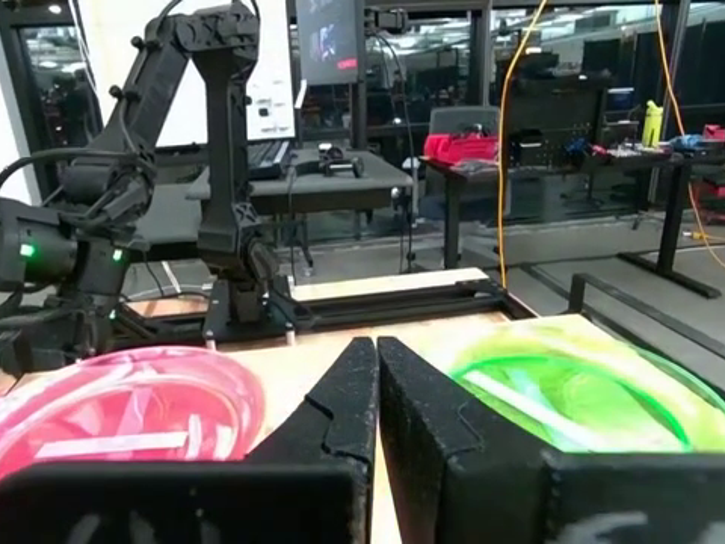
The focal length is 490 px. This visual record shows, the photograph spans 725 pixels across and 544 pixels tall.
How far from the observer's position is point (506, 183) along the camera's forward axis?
88.49 inches

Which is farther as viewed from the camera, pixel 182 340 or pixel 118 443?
pixel 182 340

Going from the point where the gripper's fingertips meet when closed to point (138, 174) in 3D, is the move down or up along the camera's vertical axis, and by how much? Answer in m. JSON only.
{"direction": "up", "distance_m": 0.112}

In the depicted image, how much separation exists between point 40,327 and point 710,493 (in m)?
0.455

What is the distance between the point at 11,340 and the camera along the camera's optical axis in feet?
0.971

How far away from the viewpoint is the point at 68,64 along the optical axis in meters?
2.727

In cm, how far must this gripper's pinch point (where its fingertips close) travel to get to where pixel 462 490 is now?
5.5

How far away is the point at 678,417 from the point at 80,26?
3.111 metres

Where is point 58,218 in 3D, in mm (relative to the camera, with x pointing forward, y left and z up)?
(405, 264, 46)

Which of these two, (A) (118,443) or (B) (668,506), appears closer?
(B) (668,506)

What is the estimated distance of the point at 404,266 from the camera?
313.7 cm

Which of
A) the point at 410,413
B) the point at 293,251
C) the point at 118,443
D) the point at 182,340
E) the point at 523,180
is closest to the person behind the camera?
the point at 410,413

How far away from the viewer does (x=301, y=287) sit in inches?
31.90

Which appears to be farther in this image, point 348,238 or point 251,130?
point 348,238

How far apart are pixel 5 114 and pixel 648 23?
405.4 centimetres

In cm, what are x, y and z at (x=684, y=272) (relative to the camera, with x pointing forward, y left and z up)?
(288.4, -182.5, -0.5)

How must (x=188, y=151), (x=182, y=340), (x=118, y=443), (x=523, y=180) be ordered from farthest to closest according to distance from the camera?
(x=188, y=151) → (x=523, y=180) → (x=182, y=340) → (x=118, y=443)

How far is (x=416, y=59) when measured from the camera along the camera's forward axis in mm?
3332

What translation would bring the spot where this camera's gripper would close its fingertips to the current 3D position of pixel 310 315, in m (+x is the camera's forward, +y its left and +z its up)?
(0.560, 0.076, -0.040)

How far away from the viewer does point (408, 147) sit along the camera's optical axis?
135.26 inches

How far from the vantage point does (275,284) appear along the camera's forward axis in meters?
0.779

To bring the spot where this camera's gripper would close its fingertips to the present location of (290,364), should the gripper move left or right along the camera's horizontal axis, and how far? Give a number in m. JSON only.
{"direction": "left", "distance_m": 0.050}

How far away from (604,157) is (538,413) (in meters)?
2.250

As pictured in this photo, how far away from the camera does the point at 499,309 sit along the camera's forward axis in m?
0.713

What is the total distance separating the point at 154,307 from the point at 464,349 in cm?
59.9

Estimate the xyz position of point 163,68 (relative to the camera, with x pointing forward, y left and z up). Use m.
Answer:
(0.484, 0.203, 0.207)

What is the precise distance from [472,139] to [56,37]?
2409 millimetres
